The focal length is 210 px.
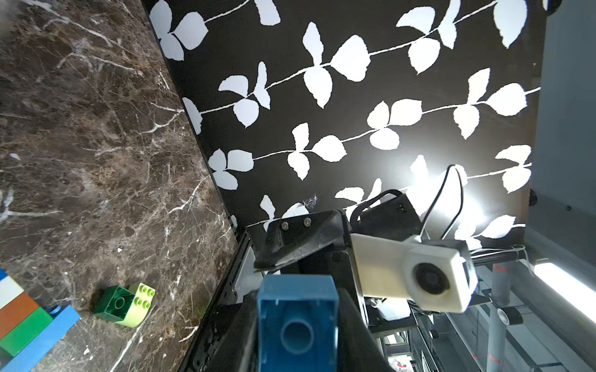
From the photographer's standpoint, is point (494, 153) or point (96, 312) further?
point (494, 153)

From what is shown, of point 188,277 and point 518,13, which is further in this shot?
point 518,13

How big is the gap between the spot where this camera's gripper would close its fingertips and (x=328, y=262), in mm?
89

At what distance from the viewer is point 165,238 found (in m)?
0.405

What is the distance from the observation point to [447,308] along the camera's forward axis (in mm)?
136

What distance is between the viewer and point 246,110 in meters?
0.632

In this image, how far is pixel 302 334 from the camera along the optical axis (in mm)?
81

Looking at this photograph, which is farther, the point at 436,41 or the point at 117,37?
the point at 436,41

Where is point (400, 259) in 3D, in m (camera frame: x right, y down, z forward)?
(0.083, 0.057, 0.160)

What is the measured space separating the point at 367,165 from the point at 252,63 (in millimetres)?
446

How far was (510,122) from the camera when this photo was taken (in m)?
0.590

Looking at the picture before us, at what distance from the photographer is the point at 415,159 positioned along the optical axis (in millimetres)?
645

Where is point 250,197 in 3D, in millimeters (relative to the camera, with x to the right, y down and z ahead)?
(-150, 55, 732)

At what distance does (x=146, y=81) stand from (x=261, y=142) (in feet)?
1.033

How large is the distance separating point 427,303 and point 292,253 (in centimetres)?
10.2

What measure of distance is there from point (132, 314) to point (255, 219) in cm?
47.4

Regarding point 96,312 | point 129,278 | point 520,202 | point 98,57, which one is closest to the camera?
point 96,312

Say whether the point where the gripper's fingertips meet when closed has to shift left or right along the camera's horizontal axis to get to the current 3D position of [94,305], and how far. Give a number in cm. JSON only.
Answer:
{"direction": "left", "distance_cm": 25.9}

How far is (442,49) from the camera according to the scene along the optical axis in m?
0.546

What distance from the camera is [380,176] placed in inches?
26.47

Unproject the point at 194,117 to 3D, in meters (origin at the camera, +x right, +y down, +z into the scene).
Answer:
(-0.305, -0.182, 0.650)

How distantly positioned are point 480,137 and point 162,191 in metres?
0.847

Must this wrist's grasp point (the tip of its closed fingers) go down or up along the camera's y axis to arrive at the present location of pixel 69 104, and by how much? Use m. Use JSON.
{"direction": "up", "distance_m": 0.151}

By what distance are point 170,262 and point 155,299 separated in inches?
2.50

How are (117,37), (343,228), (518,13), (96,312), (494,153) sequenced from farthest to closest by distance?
(494,153) → (518,13) → (117,37) → (96,312) → (343,228)

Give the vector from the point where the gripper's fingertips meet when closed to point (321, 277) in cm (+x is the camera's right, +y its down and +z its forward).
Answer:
(1.2, -1.1, -0.5)

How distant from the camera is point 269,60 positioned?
58.1 centimetres
